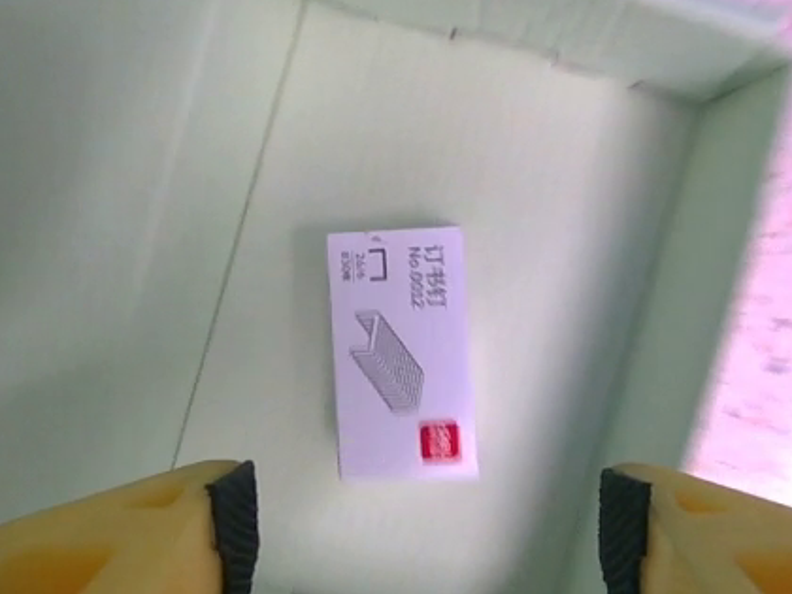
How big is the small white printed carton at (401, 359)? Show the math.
Actual size ≈ 5.4 cm
Edge pixels: (394, 230), (409, 478)
Size in the image = √((409 - 394)² + (478 - 230)²) = 248 px
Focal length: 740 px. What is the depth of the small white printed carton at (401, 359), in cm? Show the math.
Depth = focal length · actual size / size in the image = 740 · 5.4 / 248 = 16.1 cm
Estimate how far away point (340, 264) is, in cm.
16.3
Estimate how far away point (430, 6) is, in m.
0.166
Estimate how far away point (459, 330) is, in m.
0.160
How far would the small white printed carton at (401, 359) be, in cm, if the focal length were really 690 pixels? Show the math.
Depth = focal length · actual size / size in the image = 690 · 5.4 / 248 = 15.0 cm
